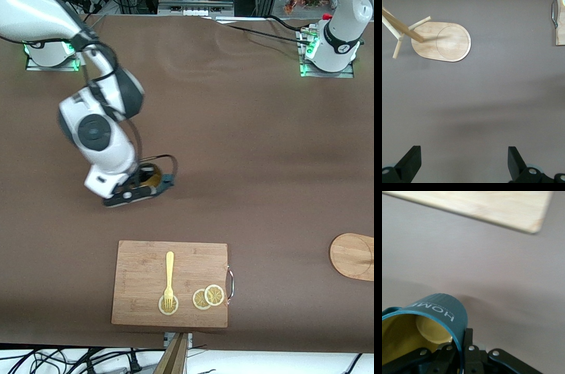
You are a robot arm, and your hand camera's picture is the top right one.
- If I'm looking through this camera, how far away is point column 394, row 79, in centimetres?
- 57 cm
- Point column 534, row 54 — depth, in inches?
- 22 in
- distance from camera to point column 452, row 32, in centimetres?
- 54 cm
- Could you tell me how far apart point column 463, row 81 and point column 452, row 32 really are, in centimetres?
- 18 cm
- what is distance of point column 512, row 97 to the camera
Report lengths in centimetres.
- 57 cm
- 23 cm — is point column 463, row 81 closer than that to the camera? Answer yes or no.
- no
